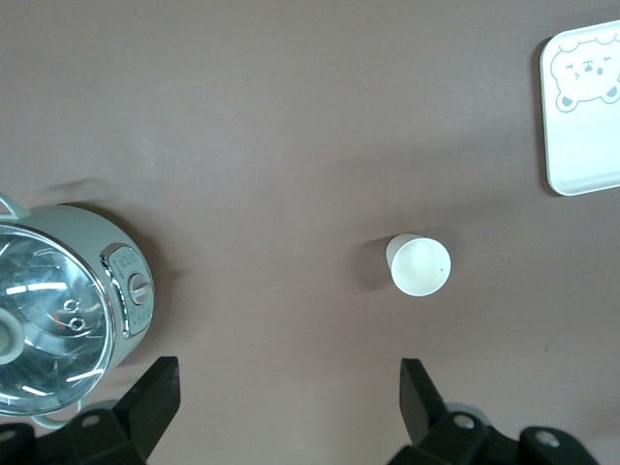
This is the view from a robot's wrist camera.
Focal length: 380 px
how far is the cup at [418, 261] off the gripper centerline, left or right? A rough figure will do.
Roughly 15 centimetres right for the cup at [418, 261].
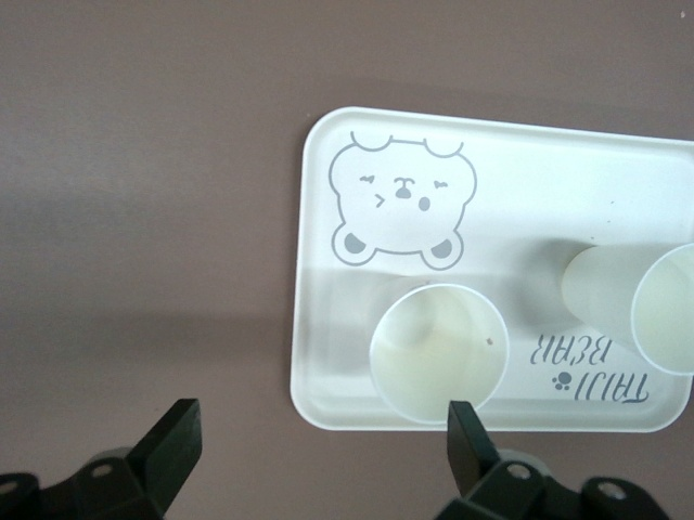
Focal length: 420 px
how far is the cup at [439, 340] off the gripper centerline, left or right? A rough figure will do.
Roughly 7 centimetres right for the cup at [439, 340].
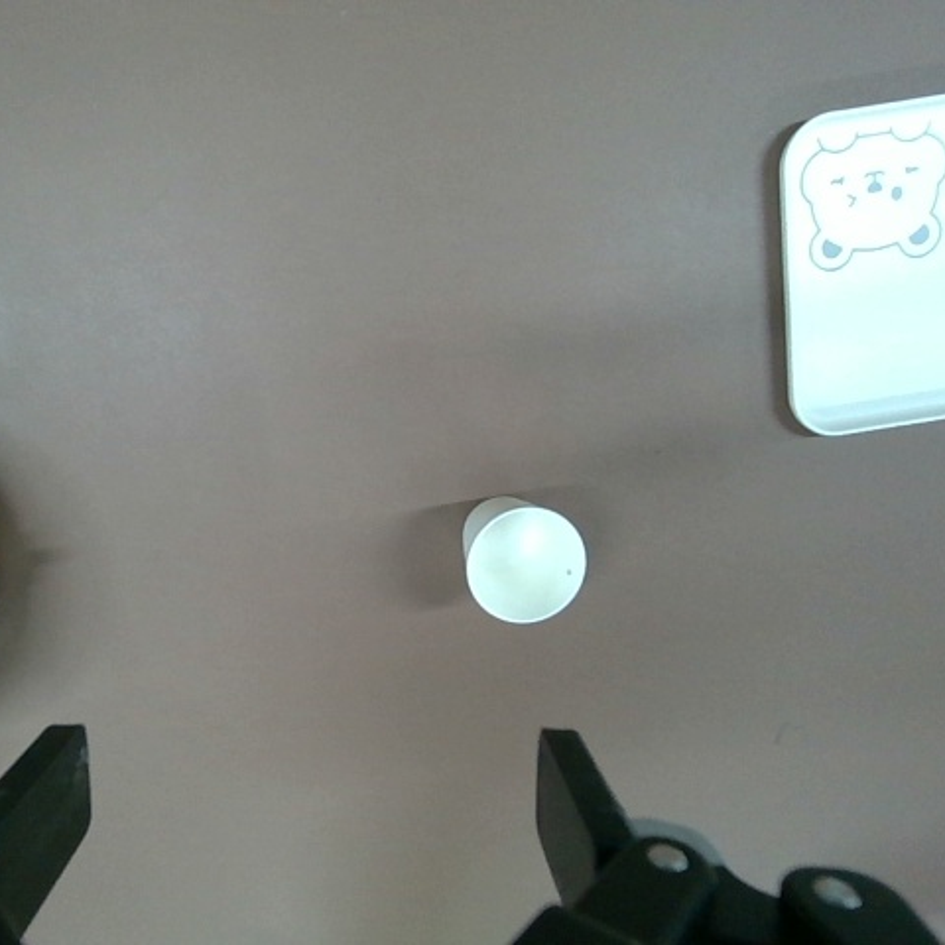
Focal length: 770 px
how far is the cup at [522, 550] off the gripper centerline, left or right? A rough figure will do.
Roughly 11 centimetres right for the cup at [522, 550].
